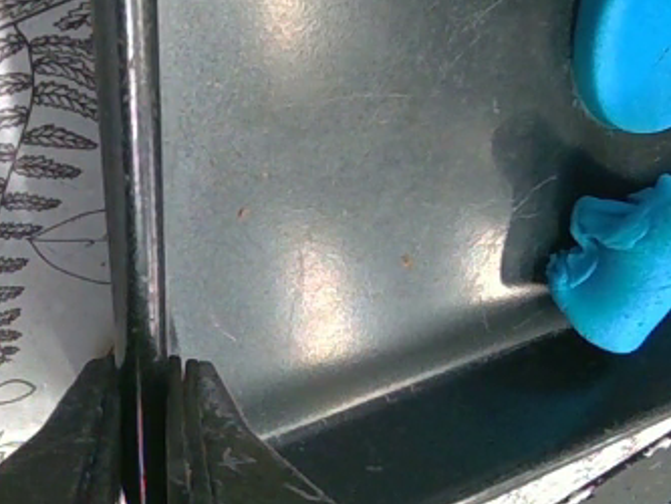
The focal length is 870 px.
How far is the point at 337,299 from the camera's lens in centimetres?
17.0

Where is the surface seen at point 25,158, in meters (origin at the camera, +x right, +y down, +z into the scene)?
(-0.044, -0.014, 0.119)

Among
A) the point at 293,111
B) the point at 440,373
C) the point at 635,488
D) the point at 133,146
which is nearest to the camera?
the point at 133,146

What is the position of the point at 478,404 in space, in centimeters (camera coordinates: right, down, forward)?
(3.0, 3.4, 20.0)

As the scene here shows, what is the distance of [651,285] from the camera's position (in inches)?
7.76

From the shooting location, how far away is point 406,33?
5.86 inches

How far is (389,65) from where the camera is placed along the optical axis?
15.0cm

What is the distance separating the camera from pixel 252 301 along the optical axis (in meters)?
0.157

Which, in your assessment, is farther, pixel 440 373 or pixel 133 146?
pixel 440 373

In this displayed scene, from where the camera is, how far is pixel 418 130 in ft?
0.530

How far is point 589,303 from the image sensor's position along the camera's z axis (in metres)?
0.201

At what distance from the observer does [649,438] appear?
0.279m

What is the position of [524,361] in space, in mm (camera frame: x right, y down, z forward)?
(42, 26, 211)

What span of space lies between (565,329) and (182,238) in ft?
0.377

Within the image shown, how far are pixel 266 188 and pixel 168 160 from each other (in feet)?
0.067

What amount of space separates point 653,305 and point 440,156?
0.066 m

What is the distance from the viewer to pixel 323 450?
7.11 inches

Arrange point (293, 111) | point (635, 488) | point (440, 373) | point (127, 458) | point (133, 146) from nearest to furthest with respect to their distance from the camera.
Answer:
point (127, 458) → point (133, 146) → point (293, 111) → point (440, 373) → point (635, 488)

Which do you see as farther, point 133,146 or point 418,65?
point 418,65

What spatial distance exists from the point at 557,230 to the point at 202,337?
8.8 centimetres

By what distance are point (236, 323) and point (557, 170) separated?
7.8cm

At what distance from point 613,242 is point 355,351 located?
5.9 cm

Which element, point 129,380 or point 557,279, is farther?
point 557,279
